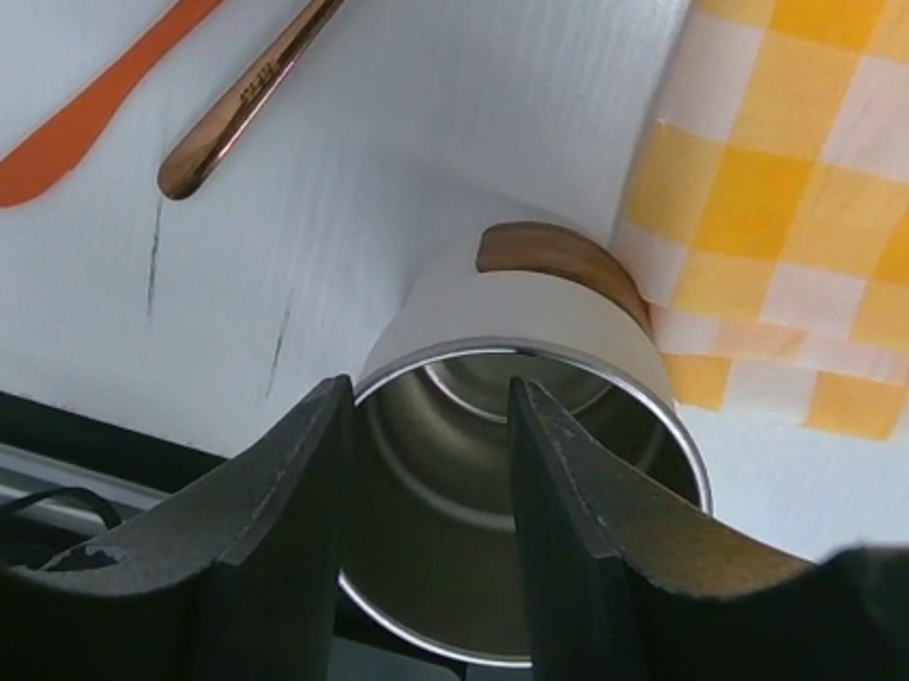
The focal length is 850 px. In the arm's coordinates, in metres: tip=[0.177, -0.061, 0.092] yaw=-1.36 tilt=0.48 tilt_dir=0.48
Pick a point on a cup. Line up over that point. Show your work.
Cup: at (525, 299)
Going straight down, the gripper lands at: (448, 320)
Error right in the image: about 0.015 m
Error up in the image: about 0.004 m
Image right, in the arm's axes = (cos(yaw), sin(yaw)) = (cos(-1.36), sin(-1.36)) = (0.209, -0.978)
Image up, in the arm's axes = (-sin(yaw), cos(yaw)) = (0.978, 0.209)
Move = error right * image right + error up * image up = 0.015 * (0.209, -0.978) + 0.004 * (0.978, 0.209) = (0.007, -0.014) m
Target = tip + move = (0.177, -0.061) + (0.007, -0.014) = (0.184, -0.075) m
Distance to move = sqrt(0.007^2 + (-0.014)^2) = 0.016 m
Already lined up (within 0.02 m)? 0.016 < 0.02, so yes
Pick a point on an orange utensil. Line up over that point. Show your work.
Orange utensil: at (48, 155)
Going straight down, the gripper lands at: (448, 320)
Error right in the image: about -0.119 m
Error up in the image: about 0.017 m
Image right, in the arm's axes = (cos(yaw), sin(yaw)) = (cos(-1.36), sin(-1.36)) = (0.209, -0.978)
Image up, in the arm's axes = (-sin(yaw), cos(yaw)) = (0.978, 0.209)
Move = error right * image right + error up * image up = -0.119 * (0.209, -0.978) + 0.017 * (0.978, 0.209) = (-0.008, 0.120) m
Target = tip + move = (0.177, -0.061) + (-0.008, 0.120) = (0.169, 0.059) m
Distance to move = sqrt((-0.008)^2 + 0.120^2) = 0.120 m
Already lined up (within 0.02 m)? 0.120 >= 0.02, so no
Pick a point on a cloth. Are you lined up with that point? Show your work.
Cloth: at (869, 239)
Going straight down, the gripper lands at: (448, 320)
Error right in the image: about 0.098 m
Error up in the image: about 0.005 m
Image right, in the arm's axes = (cos(yaw), sin(yaw)) = (cos(-1.36), sin(-1.36)) = (0.209, -0.978)
Image up, in the arm's axes = (-sin(yaw), cos(yaw)) = (0.978, 0.209)
Move = error right * image right + error up * image up = 0.098 * (0.209, -0.978) + 0.005 * (0.978, 0.209) = (0.025, -0.095) m
Target = tip + move = (0.177, -0.061) + (0.025, -0.095) = (0.202, -0.156) m
Distance to move = sqrt(0.025^2 + (-0.095)^2) = 0.098 m
Lined up (within 0.02 m)? 0.098 >= 0.02, so no
